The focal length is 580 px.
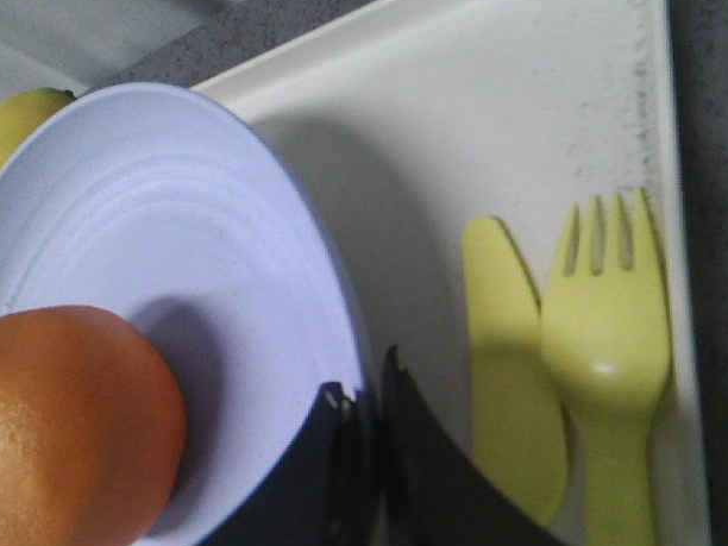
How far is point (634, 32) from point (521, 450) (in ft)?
0.352

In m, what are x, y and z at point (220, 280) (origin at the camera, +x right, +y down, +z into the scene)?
(-0.043, 0.002, 0.175)

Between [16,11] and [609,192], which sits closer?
[609,192]

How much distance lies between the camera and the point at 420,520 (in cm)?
7.0

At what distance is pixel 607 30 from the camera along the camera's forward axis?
0.510 feet

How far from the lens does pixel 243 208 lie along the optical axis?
6.56 inches

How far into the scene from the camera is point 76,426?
0.467ft

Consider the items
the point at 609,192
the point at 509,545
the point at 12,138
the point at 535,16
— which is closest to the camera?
the point at 509,545

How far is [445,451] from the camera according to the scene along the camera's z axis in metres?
0.086

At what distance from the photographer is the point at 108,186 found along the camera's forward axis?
7.97 inches

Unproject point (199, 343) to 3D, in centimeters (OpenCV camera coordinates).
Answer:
(-5.0, 2.1, 17.7)

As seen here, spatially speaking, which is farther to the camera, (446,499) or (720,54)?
(720,54)

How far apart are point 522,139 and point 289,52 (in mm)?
108

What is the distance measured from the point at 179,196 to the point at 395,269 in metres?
0.074

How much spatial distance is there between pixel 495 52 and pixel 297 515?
0.150m

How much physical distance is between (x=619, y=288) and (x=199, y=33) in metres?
0.265

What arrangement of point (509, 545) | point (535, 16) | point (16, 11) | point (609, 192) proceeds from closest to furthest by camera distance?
point (509, 545), point (609, 192), point (535, 16), point (16, 11)

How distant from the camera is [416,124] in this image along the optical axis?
0.188m

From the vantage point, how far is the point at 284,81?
0.234 meters

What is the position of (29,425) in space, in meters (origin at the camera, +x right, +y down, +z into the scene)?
(-0.079, 0.036, 0.140)

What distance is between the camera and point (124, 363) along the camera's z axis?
15.7 centimetres

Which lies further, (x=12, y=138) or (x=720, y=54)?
(x=12, y=138)

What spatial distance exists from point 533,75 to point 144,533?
0.551 ft
